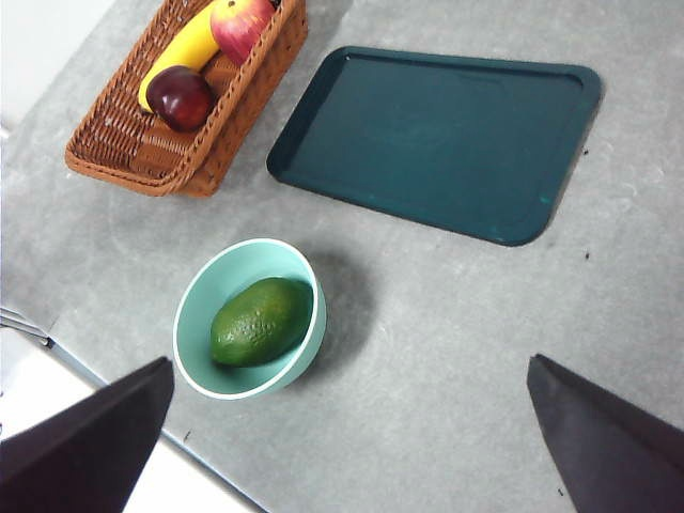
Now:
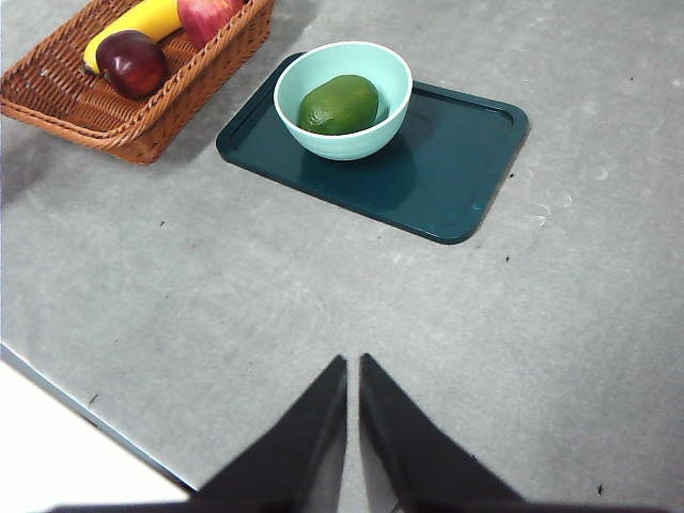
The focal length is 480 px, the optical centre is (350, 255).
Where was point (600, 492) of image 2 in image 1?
out of view
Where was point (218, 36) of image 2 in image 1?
[252, 56]
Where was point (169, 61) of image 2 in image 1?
[215, 86]
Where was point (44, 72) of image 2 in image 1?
[108, 121]
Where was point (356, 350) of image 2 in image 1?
[423, 374]
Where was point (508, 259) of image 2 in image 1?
[588, 256]
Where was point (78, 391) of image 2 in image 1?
[174, 428]
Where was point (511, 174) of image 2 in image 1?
[585, 151]
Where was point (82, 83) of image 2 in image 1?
[143, 124]
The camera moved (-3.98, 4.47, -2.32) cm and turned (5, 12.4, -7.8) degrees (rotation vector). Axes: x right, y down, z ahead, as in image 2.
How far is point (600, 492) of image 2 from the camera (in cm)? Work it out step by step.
Same point in image 1: out of view, so can't triangulate
Depth by eye ~ 28.8 cm
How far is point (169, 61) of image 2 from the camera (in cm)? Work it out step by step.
Same point in image 1: (215, 86)
Lens distortion: small
Corrected for the turn = (215, 86) rotated by (-5, -12.4, 7.8) degrees = (124, 95)
Disparity in x = 124 - 169 = -45 px
Pixels from centre = 124 - 350 = -226 px
Depth = (focal length * move right - pixels from centre * move ahead) / disparity = (480 * (-3.98) - (-226) * (-2.32)) / (-45) = (-1910.4 - 524.32) / (-45) = -2434.72 / (-45) = 54.1 cm
